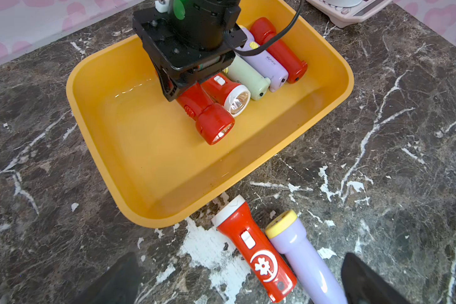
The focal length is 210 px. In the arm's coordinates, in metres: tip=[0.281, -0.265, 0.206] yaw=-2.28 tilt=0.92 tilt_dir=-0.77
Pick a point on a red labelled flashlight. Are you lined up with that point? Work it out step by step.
Red labelled flashlight: at (254, 250)
Going straight down, the gripper lands at: (229, 254)
Offset right in the image ~ 0.028 m
Offset up in the image ~ 0.004 m
Image right, in the arm's axes = (cos(yaw), sin(yaw)) = (cos(-2.28), sin(-2.28)) = (-0.651, -0.759)
Image up, in the arm's axes = (-sin(yaw), cos(yaw)) = (0.759, -0.651)
Move = offset right * image right + offset up * image up = 0.028 * (-0.651, -0.759) + 0.004 * (0.759, -0.651) = (-0.015, -0.024) m
Target = tip + move = (0.281, -0.265) + (-0.015, -0.024) = (0.266, -0.289) m
Length of the move = sqrt((-0.015)**2 + (-0.024)**2) = 0.028 m
Lined up (within 0.02 m)? 0.028 >= 0.02, so no
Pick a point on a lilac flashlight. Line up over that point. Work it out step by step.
Lilac flashlight: at (309, 262)
Going straight down, the gripper lands at: (229, 254)
Offset right in the image ~ 0.093 m
Offset up in the image ~ -0.009 m
Image right, in the arm's axes = (cos(yaw), sin(yaw)) = (cos(-2.28), sin(-2.28)) = (-0.651, -0.759)
Image up, in the arm's axes = (-sin(yaw), cos(yaw)) = (0.759, -0.651)
Move = offset right * image right + offset up * image up = 0.093 * (-0.651, -0.759) + (-0.009) * (0.759, -0.651) = (-0.067, -0.065) m
Target = tip + move = (0.281, -0.265) + (-0.067, -0.065) = (0.214, -0.330) m
Length of the move = sqrt((-0.067)**2 + (-0.065)**2) = 0.093 m
Lined up before moving (within 0.02 m)? 0.093 >= 0.02, so no
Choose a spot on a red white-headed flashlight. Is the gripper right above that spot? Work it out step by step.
Red white-headed flashlight: at (228, 92)
Going straight down, the gripper lands at: (229, 254)
Offset right in the image ~ -0.008 m
Offset up in the image ~ 0.193 m
Image right, in the arm's axes = (cos(yaw), sin(yaw)) = (cos(-2.28), sin(-2.28)) = (-0.651, -0.759)
Image up, in the arm's axes = (-sin(yaw), cos(yaw)) = (0.759, -0.651)
Move = offset right * image right + offset up * image up = -0.008 * (-0.651, -0.759) + 0.193 * (0.759, -0.651) = (0.152, -0.120) m
Target = tip + move = (0.281, -0.265) + (0.152, -0.120) = (0.433, -0.385) m
Length of the move = sqrt(0.152**2 + (-0.120)**2) = 0.194 m
Lined up (within 0.02 m)? 0.194 >= 0.02, so no
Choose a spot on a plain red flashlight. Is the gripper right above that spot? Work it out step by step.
Plain red flashlight: at (209, 119)
Going straight down, the gripper lands at: (229, 254)
Offset right in the image ~ -0.030 m
Offset up in the image ~ 0.143 m
Image right, in the arm's axes = (cos(yaw), sin(yaw)) = (cos(-2.28), sin(-2.28)) = (-0.651, -0.759)
Image up, in the arm's axes = (-sin(yaw), cos(yaw)) = (0.759, -0.651)
Move = offset right * image right + offset up * image up = -0.030 * (-0.651, -0.759) + 0.143 * (0.759, -0.651) = (0.128, -0.070) m
Target = tip + move = (0.281, -0.265) + (0.128, -0.070) = (0.409, -0.335) m
Length of the move = sqrt(0.128**2 + (-0.070)**2) = 0.146 m
Lined up (within 0.02 m)? 0.146 >= 0.02, so no
